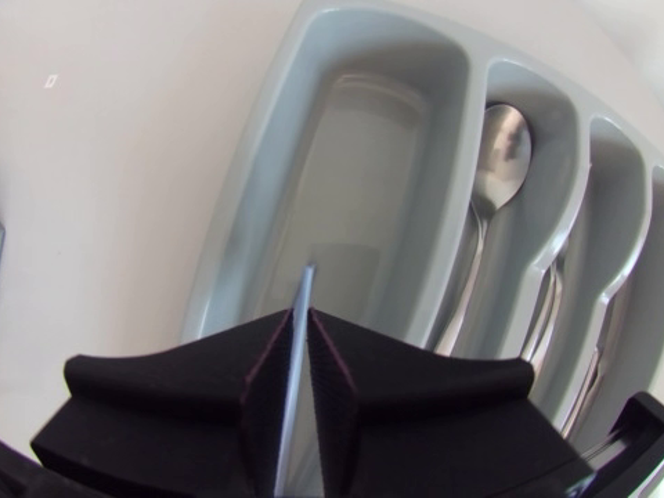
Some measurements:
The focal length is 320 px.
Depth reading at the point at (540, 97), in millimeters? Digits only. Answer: 121
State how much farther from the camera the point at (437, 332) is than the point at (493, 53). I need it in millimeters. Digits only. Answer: 49
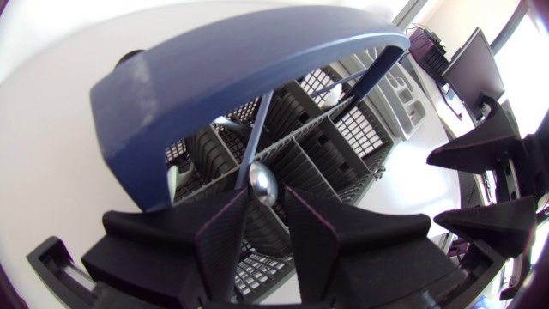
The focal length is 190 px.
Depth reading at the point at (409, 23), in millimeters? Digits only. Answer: 567
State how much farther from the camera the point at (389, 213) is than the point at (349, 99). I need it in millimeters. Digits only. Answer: 96
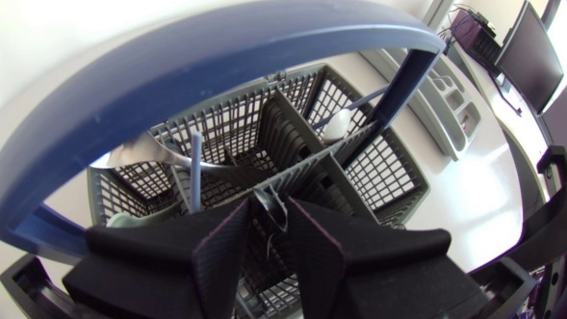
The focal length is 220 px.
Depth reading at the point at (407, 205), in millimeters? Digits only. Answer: 151
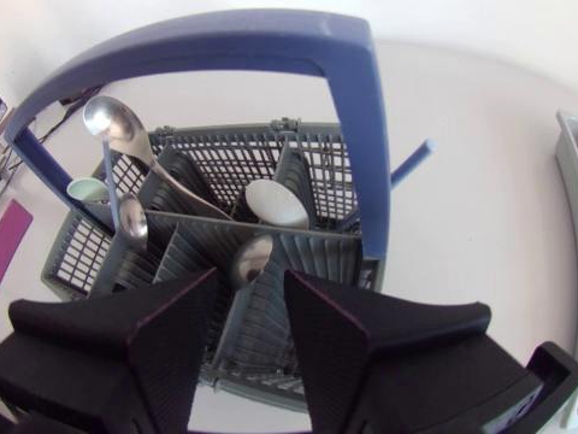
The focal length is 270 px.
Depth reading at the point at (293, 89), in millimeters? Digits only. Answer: 390
